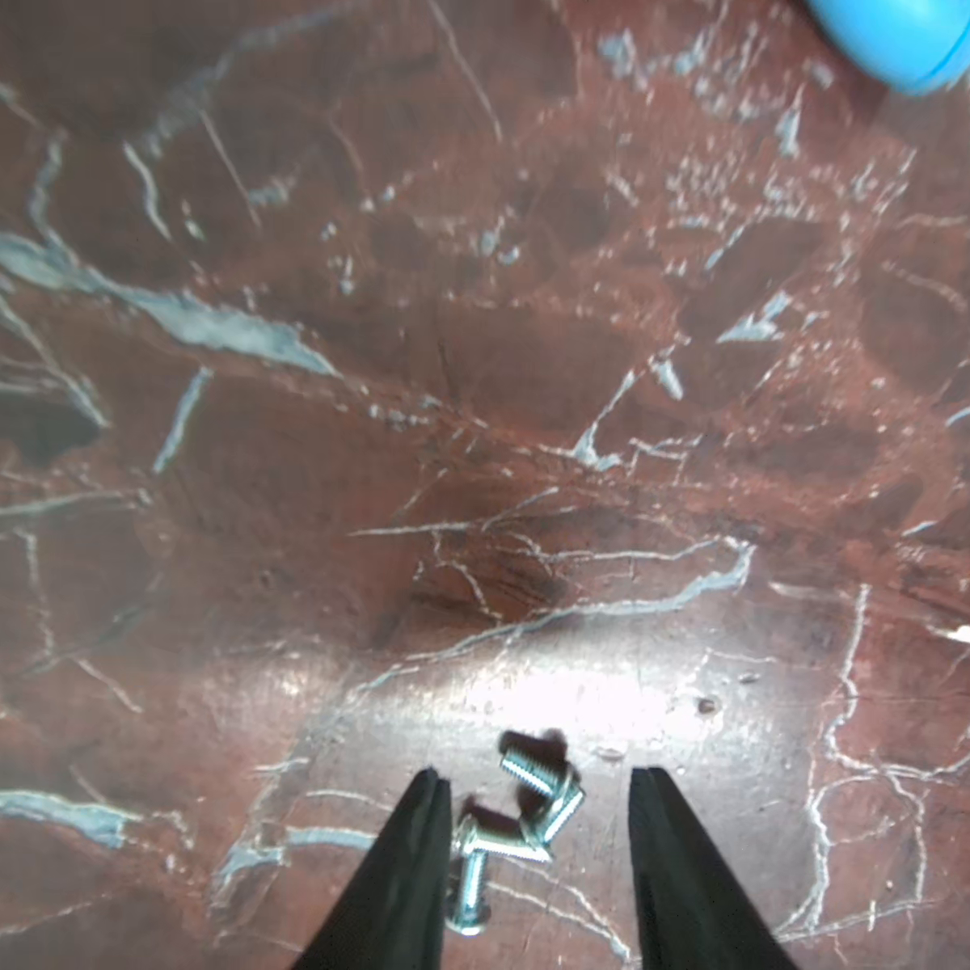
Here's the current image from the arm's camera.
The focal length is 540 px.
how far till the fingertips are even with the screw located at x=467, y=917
7mm.
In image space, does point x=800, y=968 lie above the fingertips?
No.
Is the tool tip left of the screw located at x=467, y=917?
No.
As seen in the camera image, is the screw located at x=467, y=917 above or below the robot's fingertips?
Below.
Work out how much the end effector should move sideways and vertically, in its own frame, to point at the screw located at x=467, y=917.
17mm to the left, then 52mm down.
